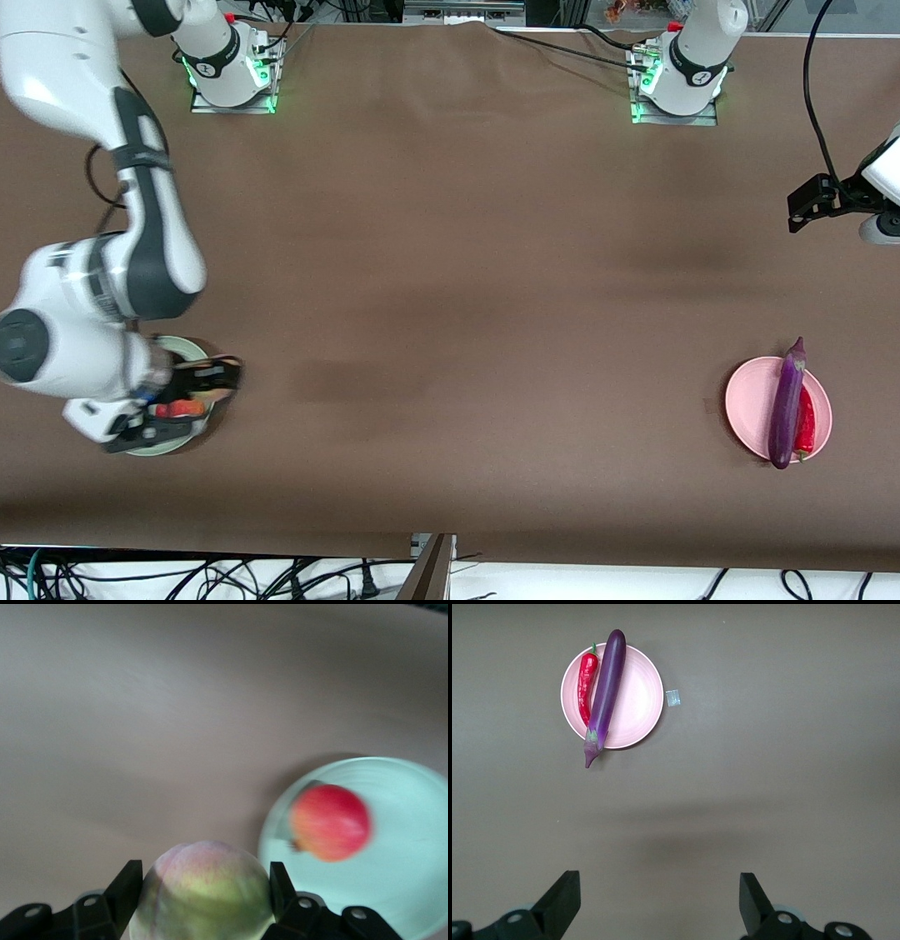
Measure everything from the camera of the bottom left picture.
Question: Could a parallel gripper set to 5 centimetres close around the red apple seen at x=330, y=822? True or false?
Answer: false

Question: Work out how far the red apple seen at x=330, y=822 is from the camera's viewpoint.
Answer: Maybe 259 millimetres.

